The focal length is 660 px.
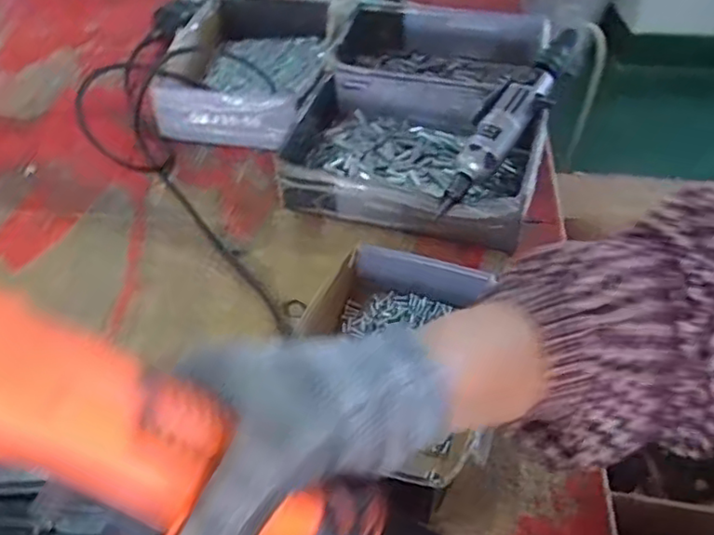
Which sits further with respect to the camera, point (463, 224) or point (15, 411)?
point (463, 224)

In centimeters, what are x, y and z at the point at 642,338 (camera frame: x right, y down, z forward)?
(12.7, 3.1, 29.4)

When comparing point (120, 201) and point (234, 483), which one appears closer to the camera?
point (234, 483)

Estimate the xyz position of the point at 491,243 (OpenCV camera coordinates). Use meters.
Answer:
(0.127, -0.023, 0.619)

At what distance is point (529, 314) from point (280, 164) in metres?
0.403

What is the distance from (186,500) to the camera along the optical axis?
210mm

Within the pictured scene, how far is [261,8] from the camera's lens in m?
0.862

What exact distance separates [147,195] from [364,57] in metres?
0.365

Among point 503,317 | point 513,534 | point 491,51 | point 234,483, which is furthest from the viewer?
point 491,51

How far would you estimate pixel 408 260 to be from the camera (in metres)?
0.548

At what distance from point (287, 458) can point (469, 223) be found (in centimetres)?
42.6

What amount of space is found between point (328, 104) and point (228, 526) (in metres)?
0.596

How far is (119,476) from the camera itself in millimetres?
200

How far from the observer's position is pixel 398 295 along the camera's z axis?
57.4cm

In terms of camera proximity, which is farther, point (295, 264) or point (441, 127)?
point (441, 127)

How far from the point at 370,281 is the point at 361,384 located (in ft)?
1.145

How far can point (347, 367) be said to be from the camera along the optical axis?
23.6 centimetres

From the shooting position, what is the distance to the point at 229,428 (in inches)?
8.82

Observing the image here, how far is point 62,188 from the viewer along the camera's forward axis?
2.344 ft

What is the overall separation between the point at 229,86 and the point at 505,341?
25.69 inches

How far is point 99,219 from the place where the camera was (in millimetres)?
659

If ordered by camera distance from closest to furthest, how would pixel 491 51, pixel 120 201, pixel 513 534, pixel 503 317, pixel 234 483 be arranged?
pixel 234 483, pixel 503 317, pixel 513 534, pixel 120 201, pixel 491 51

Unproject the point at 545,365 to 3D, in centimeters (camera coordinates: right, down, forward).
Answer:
(8.2, 4.2, 28.7)
